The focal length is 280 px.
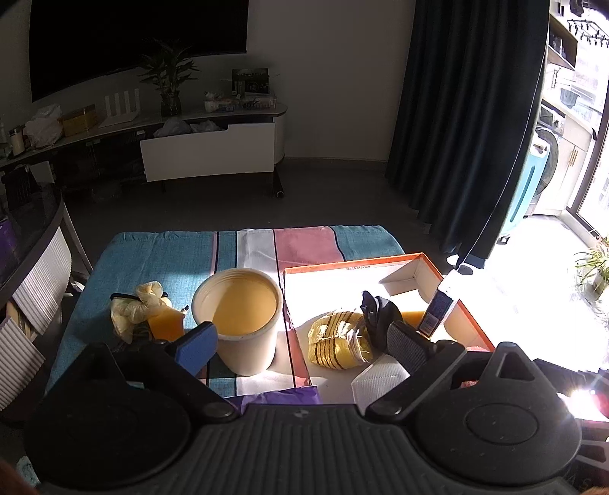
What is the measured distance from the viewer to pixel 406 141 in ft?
4.567

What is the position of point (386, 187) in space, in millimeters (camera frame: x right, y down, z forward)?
(486, -423, 1577)

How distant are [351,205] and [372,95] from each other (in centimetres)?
69.0

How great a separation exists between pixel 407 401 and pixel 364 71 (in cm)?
167.5

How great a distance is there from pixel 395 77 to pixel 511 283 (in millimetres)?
1264

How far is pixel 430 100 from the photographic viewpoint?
1.124m

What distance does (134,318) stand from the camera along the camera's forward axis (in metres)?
0.291

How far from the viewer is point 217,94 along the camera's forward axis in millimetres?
1139

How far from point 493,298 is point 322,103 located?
4.299 feet

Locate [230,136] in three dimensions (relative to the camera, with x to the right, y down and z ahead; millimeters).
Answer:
(-299, -503, 1059)

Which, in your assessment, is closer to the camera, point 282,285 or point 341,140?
point 282,285

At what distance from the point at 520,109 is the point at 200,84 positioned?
143.1 centimetres

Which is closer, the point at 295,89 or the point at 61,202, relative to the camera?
the point at 61,202

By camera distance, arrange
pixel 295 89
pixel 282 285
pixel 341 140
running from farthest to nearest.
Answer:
pixel 341 140 → pixel 295 89 → pixel 282 285

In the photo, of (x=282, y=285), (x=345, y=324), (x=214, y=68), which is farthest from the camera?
(x=214, y=68)

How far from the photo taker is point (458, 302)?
0.349 meters

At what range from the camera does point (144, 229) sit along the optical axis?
115.1 centimetres

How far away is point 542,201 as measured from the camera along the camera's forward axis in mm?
1526

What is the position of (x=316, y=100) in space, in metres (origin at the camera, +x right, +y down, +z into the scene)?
(0.071, -0.882, 1.399)

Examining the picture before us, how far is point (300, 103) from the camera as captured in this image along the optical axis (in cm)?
140.2

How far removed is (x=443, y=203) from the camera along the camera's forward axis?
1.101m

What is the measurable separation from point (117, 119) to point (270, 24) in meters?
0.929

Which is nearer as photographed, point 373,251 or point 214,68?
point 373,251
